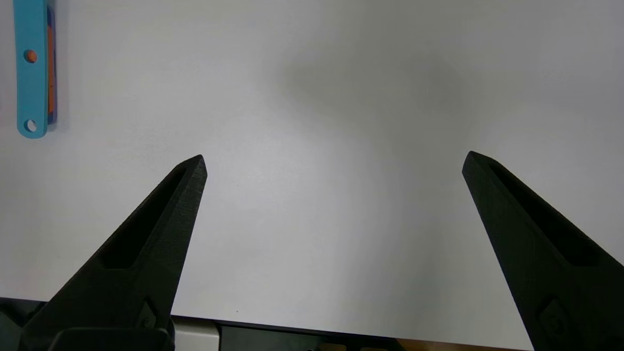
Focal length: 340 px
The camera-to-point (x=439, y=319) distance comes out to 308 mm.
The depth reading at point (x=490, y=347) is 323 mm.
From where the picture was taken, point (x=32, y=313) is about 405 mm away.
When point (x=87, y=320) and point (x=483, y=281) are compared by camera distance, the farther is point (x=483, y=281).
